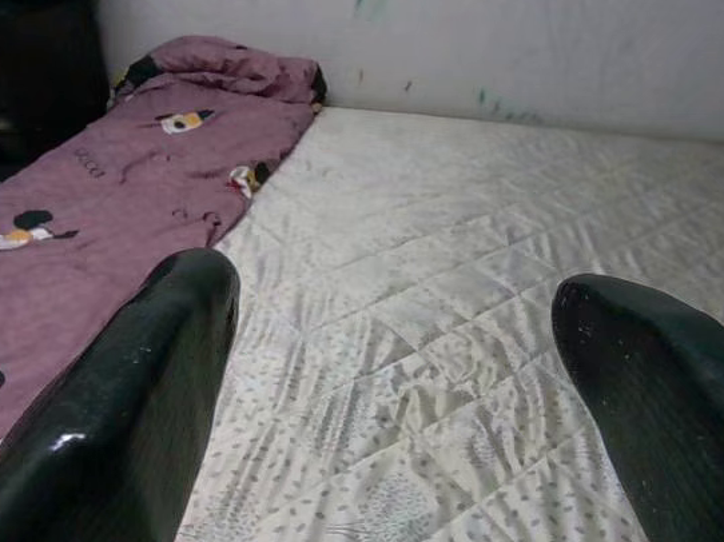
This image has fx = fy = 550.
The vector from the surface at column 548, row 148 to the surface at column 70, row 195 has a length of 97 cm.
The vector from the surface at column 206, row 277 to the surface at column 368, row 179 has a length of 97 cm.
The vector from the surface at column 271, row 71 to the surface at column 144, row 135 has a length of 35 cm.
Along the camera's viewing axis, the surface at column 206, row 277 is 9 cm out.
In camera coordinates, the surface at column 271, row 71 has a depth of 127 cm.
